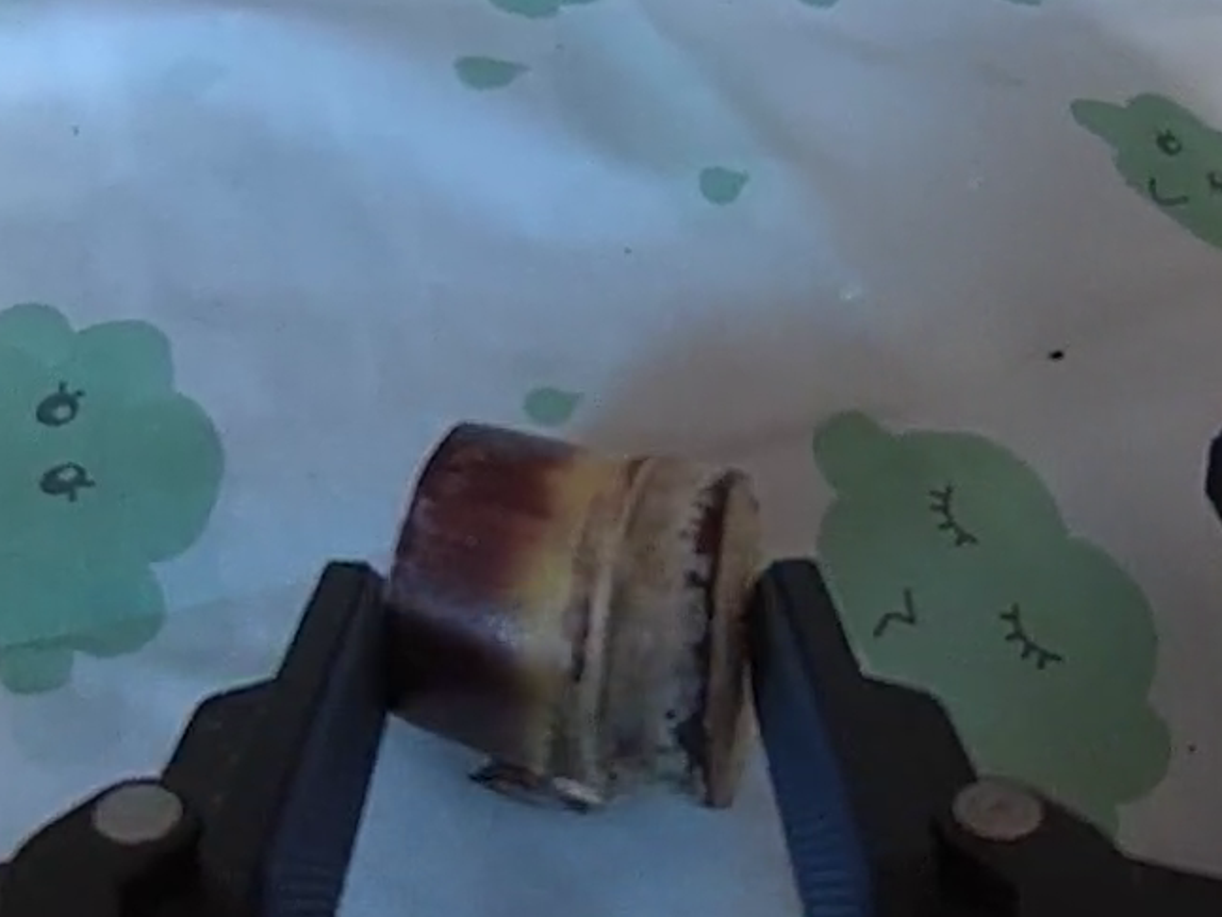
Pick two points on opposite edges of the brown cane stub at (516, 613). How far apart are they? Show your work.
Actual size ≈ 3.5 cm
Edges: (385, 591), (742, 653)
Apparent size = √((742 − 385)² + (653 − 591)²) = 362 px
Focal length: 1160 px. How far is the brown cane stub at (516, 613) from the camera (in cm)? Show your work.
Distance = focal length × actual size ÷ apparent size = 1160 × 3.5 ÷ 362 = 11.2 cm
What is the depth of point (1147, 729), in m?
0.133
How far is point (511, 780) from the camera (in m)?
0.122
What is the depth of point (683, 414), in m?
0.167
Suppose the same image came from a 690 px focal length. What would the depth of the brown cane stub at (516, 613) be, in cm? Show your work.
Distance = focal length × actual size ÷ apparent size = 690 × 3.5 ÷ 362 = 6.7 cm
